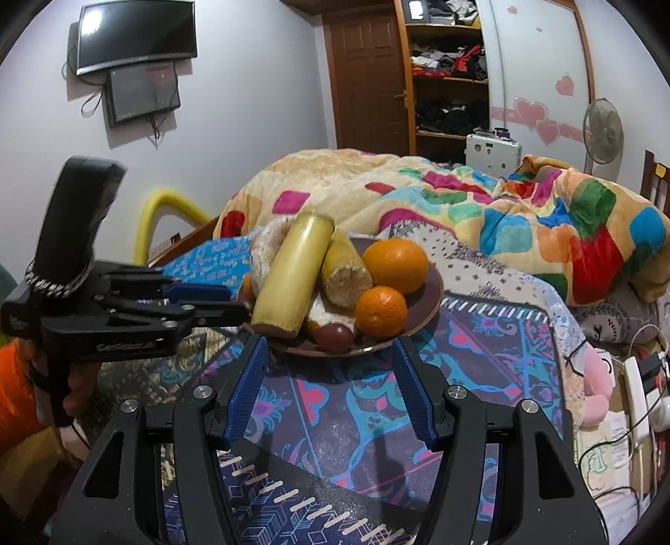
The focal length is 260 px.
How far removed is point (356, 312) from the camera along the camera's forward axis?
0.586ft

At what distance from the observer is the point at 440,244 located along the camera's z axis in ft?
1.268

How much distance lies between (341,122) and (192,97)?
5.723 ft

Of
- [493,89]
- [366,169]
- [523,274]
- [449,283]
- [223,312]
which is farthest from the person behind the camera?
[493,89]

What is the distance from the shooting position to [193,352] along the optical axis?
200 mm

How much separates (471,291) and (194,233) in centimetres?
74.4

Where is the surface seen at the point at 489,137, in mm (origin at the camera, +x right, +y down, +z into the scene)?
(982, -855, 1280)

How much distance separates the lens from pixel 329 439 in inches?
5.24

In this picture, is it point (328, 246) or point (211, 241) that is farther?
point (211, 241)

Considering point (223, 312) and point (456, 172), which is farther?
point (456, 172)

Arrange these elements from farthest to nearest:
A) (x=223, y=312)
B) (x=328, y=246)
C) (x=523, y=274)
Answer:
(x=523, y=274), (x=328, y=246), (x=223, y=312)

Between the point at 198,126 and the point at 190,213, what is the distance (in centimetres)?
52.7

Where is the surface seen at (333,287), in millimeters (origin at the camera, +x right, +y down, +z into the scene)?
(-1, 11, 189)

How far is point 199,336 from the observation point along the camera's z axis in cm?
21.9

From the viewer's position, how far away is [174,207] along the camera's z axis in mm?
1179

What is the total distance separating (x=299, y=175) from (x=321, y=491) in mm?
740

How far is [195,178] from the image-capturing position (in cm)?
127.7

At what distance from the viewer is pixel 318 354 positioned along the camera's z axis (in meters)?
0.165

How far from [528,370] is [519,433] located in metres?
0.138

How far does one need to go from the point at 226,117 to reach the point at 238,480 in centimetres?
179.2

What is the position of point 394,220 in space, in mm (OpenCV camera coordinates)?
(104, -92, 448)

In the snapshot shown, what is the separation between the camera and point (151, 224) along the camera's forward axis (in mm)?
1060

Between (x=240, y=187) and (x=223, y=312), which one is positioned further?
(x=240, y=187)
